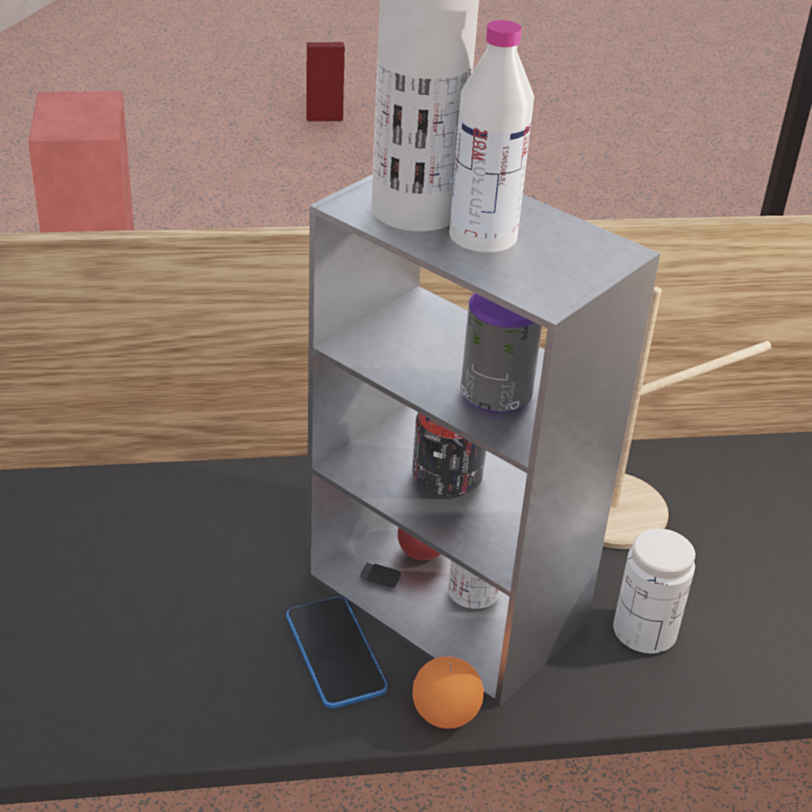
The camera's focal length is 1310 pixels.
- Which one is deeper in the image, the bottle at (x=492, y=145) or the plug at (x=381, y=574)?
- The plug.
- distance from the spot at (x=605, y=688) to the spot at (x=360, y=644)?
- 0.28 metres.
- From where this photo was taken, how far away is the jar at (x=654, y=590)?
- 1.46 metres.
- How far back from the lens is the phone at (x=336, y=652)?
- 1.49 metres.
- Say the depth of the spot at (x=545, y=641).
- 1.47 metres.
